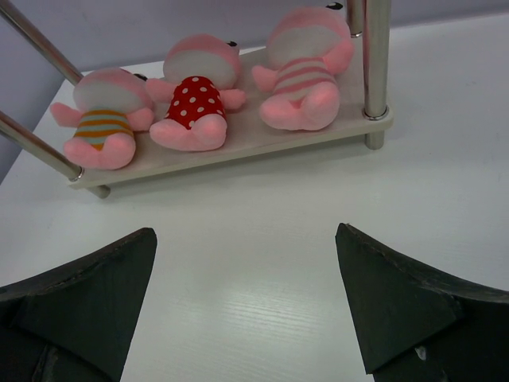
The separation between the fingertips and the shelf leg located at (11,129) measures 0.415m.
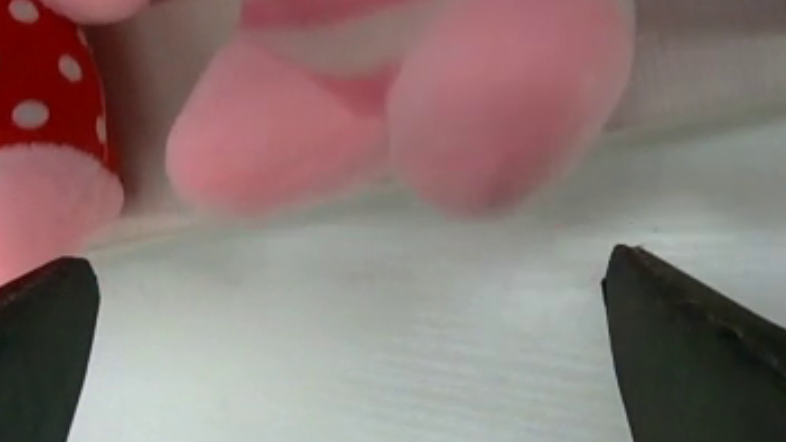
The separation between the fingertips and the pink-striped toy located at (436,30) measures 0.043m.
